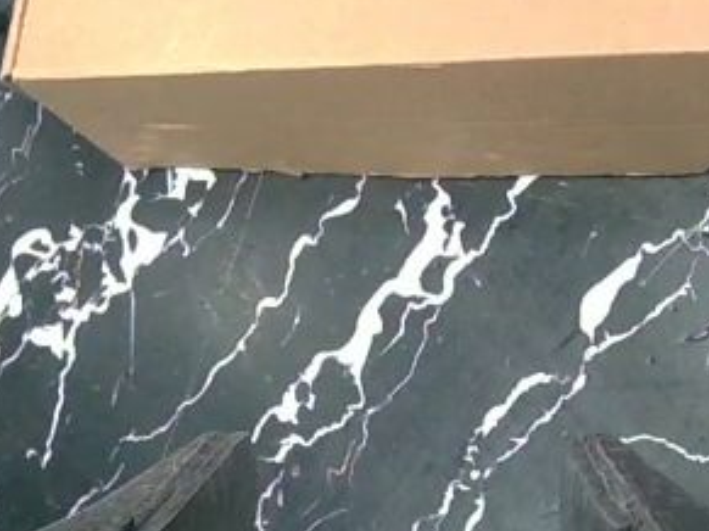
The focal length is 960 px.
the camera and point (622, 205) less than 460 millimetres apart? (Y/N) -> Y
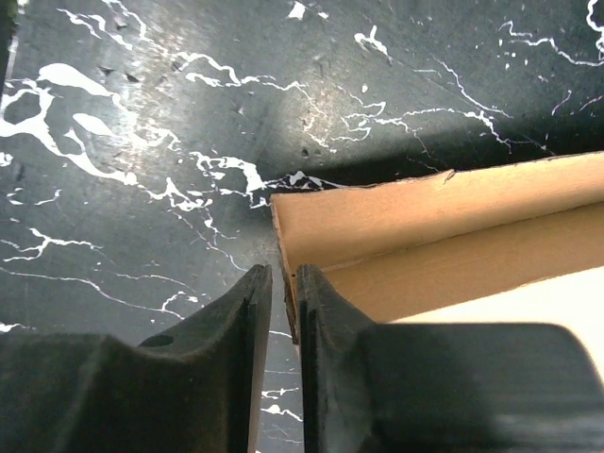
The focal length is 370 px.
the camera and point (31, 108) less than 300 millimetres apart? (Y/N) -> Y
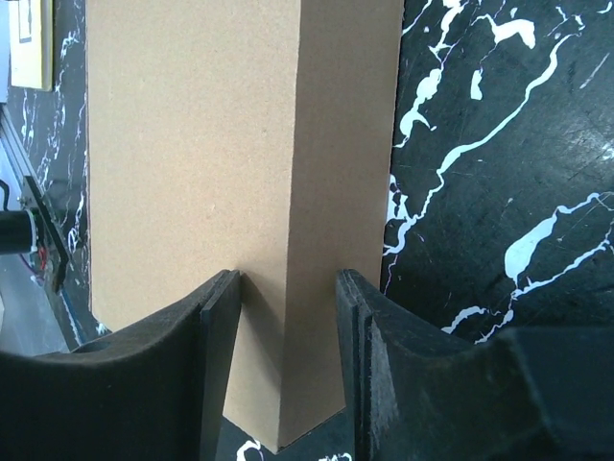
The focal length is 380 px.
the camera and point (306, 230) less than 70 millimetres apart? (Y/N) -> N
